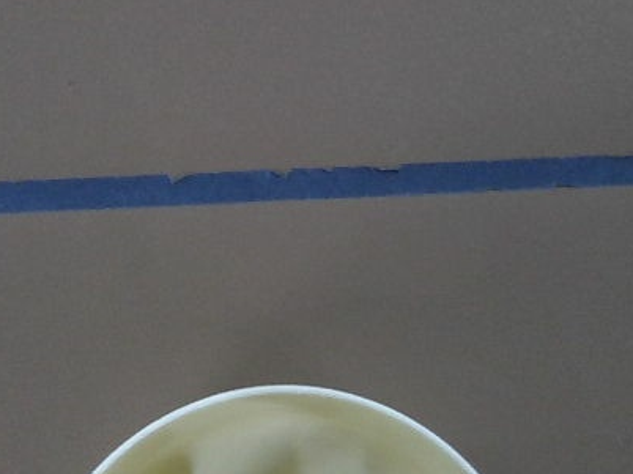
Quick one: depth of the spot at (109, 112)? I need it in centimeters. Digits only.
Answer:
22.2
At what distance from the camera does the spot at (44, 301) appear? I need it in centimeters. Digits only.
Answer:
21.3
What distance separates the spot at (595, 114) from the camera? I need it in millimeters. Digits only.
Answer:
234
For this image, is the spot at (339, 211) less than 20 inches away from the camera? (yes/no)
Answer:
Yes.
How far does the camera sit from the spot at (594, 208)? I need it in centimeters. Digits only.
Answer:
23.0
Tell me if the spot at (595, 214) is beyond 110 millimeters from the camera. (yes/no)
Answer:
Yes.
